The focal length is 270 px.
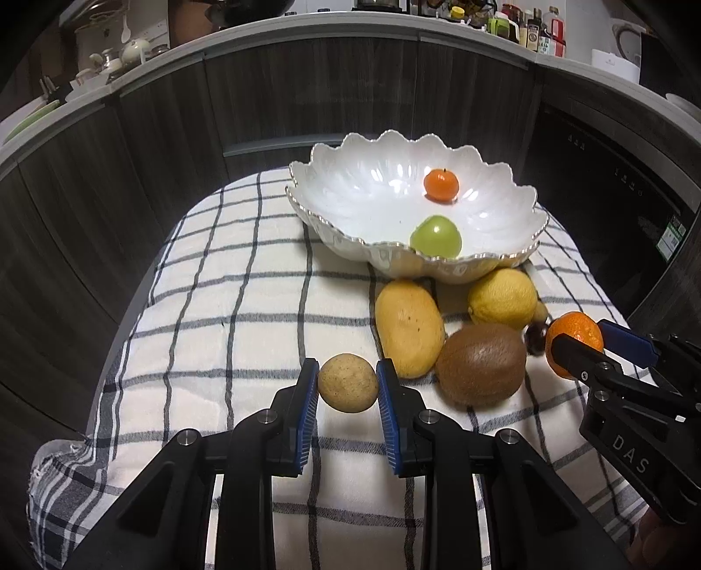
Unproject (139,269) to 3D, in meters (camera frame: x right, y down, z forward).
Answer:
(-0.788, -0.109, 0.799)

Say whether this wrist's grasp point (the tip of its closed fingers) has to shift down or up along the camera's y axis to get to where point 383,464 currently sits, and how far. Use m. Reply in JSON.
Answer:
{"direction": "down", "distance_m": 0.071}

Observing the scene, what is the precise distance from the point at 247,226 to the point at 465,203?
28.7 centimetres

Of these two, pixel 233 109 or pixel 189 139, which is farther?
pixel 189 139

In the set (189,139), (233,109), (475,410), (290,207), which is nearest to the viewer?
(475,410)

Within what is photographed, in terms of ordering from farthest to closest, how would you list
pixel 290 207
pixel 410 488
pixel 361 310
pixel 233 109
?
pixel 233 109 > pixel 290 207 > pixel 361 310 > pixel 410 488

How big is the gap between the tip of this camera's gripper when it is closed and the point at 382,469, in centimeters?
7.9

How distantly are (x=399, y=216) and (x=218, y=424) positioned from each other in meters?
0.282

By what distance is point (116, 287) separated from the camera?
66.4cm

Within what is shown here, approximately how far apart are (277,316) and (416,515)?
0.188m

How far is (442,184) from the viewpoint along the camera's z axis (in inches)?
12.22

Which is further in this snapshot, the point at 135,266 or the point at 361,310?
the point at 135,266

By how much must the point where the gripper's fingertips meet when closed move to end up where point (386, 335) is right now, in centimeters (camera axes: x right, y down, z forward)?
(2.8, -0.8, 5.7)

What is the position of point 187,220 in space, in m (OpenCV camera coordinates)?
(-0.233, -0.113, 0.333)

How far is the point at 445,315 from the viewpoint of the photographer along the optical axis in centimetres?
22.6

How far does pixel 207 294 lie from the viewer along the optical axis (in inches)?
9.51

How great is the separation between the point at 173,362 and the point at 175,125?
0.825 m

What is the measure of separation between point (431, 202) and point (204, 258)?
0.291 m

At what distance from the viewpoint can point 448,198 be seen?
1.056 ft

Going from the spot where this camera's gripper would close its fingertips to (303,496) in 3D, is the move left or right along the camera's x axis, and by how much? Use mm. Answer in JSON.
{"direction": "left", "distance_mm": 27}

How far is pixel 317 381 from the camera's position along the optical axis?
0.363ft

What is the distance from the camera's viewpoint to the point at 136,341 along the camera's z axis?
20.3 cm

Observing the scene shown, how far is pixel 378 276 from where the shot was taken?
255 mm

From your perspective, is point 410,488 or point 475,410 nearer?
point 410,488

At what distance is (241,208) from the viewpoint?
13.52 inches

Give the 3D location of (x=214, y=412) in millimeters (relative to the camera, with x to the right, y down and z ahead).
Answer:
(-97, 84, 168)

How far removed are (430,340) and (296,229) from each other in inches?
8.08
